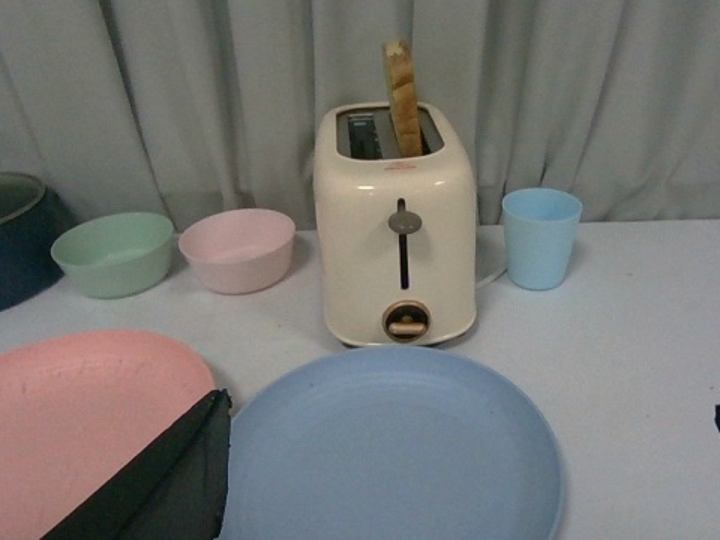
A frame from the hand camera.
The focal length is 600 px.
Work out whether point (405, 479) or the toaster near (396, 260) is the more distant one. The more distant is the toaster near (396, 260).
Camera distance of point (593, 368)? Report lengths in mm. Roughly 481 millimeters from the viewpoint.
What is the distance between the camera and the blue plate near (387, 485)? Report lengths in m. 0.391 meters from the camera.
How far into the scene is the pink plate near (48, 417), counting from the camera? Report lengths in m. Roughly 0.467 meters from the viewpoint.
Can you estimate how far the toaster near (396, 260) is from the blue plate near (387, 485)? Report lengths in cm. Close to 16.3 centimeters.
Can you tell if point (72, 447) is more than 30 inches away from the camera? No
